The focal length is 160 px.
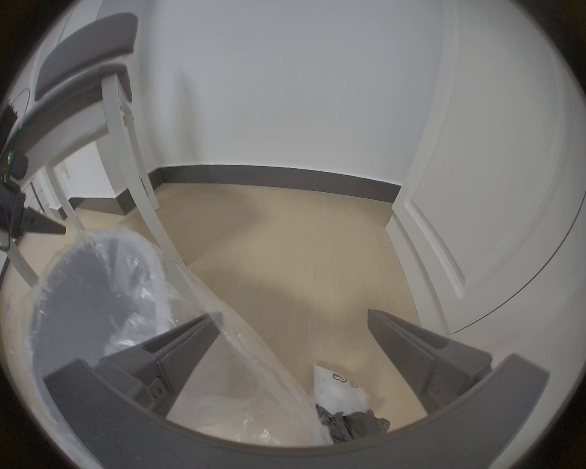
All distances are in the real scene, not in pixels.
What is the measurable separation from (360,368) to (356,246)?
31.8 cm

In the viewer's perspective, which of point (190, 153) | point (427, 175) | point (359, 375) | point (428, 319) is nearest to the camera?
point (359, 375)

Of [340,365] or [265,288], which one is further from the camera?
[265,288]

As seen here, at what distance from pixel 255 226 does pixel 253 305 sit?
0.249 metres

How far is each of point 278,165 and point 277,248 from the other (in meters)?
0.371

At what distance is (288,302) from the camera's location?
321 millimetres

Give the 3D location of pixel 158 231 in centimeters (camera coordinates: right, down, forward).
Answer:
(-27.3, -0.7, 26.1)

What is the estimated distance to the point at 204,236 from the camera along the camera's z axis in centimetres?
43.6

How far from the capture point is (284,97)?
435 mm

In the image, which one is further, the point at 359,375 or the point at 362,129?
the point at 362,129

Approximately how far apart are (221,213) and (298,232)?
277 mm

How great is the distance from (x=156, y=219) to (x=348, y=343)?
0.448 m

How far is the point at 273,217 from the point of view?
523mm

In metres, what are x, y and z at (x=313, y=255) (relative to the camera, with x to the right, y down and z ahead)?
(0.055, 0.055, 0.418)

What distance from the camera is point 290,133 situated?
0.523m

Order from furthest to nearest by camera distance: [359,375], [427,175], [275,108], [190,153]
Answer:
[190,153] → [275,108] → [427,175] → [359,375]

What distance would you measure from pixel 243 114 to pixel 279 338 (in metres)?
0.693

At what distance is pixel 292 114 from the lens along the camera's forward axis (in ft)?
1.561

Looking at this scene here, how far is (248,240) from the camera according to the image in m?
0.439

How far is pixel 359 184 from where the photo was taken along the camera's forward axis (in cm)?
62.9

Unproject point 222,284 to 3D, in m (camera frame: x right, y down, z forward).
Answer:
(-0.164, 0.113, 0.337)

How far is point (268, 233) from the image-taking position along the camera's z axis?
0.468 meters

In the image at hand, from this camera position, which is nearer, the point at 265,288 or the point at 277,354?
the point at 277,354
